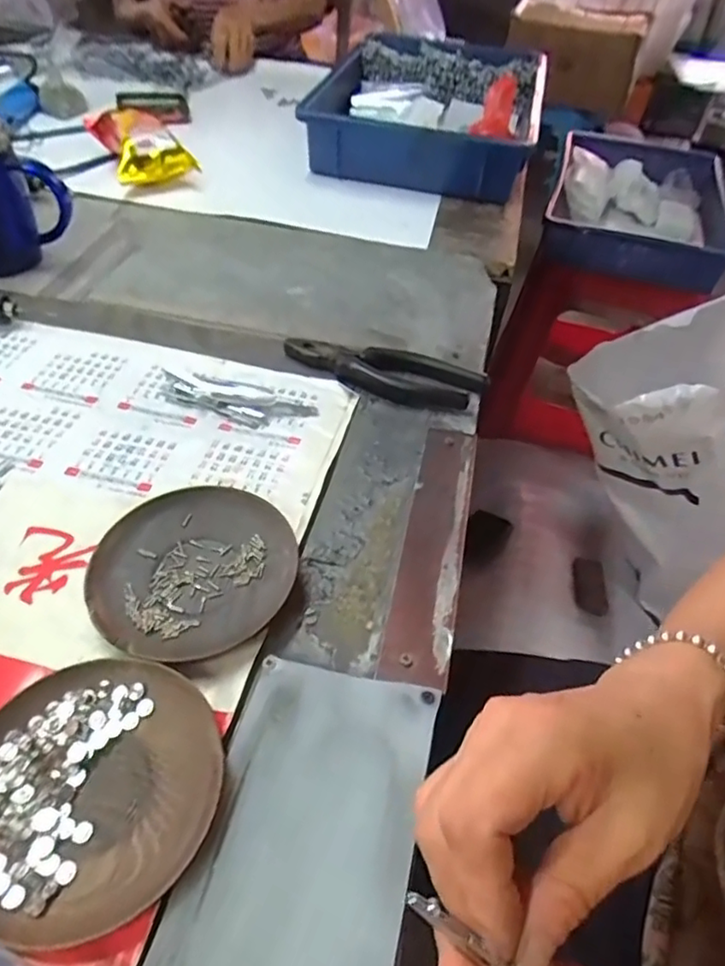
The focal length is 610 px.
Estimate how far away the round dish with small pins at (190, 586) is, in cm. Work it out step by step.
Edge pixels: (86, 575), (297, 575)
True size across the view ≈ 12.3 cm
Size in pixels = 297 - 86 = 211 px
Distance = focal length × true size / size in pixels = 610 × 12.3 / 211 = 35.6 cm
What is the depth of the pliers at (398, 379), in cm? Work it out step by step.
Edge pixels: (283, 342), (483, 392)
True size across the view ≈ 16.7 cm
Size in pixels = √((483 - 283)² + (392 - 342)²) = 206 px
Distance = focal length × true size / size in pixels = 610 × 16.7 / 206 = 49.5 cm
